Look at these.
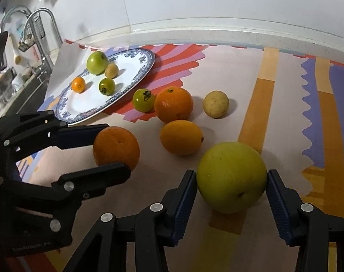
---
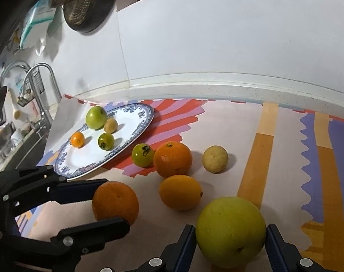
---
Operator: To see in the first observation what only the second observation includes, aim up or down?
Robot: Up
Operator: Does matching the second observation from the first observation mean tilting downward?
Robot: No
